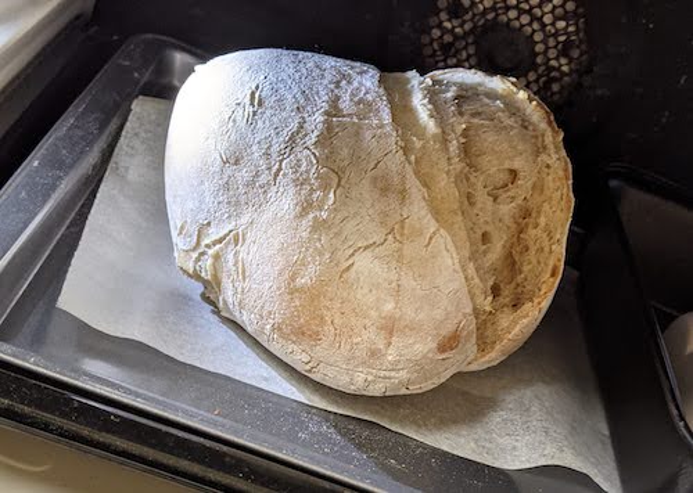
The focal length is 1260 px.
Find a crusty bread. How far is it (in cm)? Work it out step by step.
Location: (367, 213)
Endpoints: (168, 153), (559, 272)
Size in pixels = sqrt((559 - 168)^2 + (272 - 153)^2) = 409 px
Physical size: about 23.0 cm
Distance = focal length * physical size / size in pixels = 1260 * 23.0 / 409 = 70.9 cm
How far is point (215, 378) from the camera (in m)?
0.73
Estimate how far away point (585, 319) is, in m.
0.82
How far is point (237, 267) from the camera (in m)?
0.71
